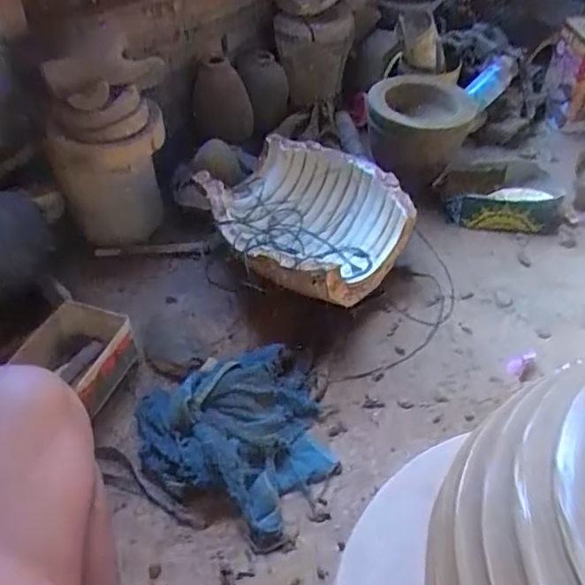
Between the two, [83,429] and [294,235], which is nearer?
[83,429]

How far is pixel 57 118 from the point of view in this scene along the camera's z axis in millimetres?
1072

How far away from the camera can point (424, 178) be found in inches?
45.00

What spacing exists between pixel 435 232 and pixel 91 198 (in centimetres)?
65.8

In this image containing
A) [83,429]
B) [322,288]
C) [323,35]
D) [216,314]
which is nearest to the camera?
[83,429]

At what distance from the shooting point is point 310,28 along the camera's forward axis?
4.256ft

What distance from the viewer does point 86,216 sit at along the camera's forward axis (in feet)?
3.63

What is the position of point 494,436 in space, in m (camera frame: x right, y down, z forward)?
(0.118, 0.084, 0.339)

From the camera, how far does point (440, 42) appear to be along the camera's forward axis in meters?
1.28

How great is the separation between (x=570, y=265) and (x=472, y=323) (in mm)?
255

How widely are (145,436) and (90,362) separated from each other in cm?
15.4

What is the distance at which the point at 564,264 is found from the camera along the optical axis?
1.10 m

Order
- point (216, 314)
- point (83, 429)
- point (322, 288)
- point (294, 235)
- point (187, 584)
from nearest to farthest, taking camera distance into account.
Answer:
1. point (83, 429)
2. point (187, 584)
3. point (322, 288)
4. point (216, 314)
5. point (294, 235)

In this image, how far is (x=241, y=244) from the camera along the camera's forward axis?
0.94 meters

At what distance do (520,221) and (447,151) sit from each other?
0.656 feet

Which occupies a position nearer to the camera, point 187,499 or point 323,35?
point 187,499

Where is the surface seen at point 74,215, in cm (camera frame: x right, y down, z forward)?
(-41.9, -14.9, 111.7)

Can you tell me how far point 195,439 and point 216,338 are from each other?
0.24 meters

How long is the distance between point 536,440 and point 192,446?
0.57 metres

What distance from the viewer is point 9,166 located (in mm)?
1079

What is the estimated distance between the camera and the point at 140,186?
104.8 cm

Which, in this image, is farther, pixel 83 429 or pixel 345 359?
pixel 345 359

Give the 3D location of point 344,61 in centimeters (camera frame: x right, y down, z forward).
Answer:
(13.0, -58.3, 146.6)
